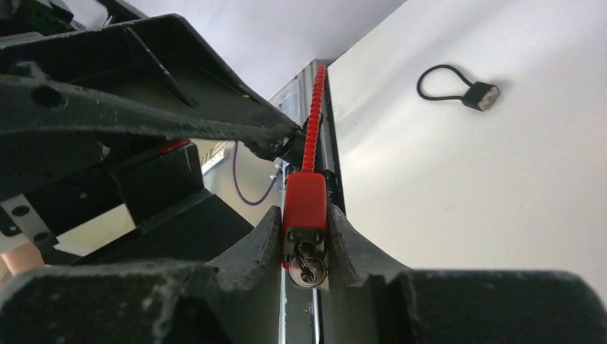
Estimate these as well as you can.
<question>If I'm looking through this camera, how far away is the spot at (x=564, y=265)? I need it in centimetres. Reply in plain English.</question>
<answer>In camera coordinates, the spot at (x=564, y=265) has a depth of 28.2 centimetres.</answer>
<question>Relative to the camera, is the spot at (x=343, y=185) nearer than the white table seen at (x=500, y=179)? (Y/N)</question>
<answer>N</answer>
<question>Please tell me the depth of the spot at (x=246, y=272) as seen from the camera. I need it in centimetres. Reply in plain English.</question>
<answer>The camera sees the spot at (x=246, y=272) at a depth of 7.3 centimetres.</answer>
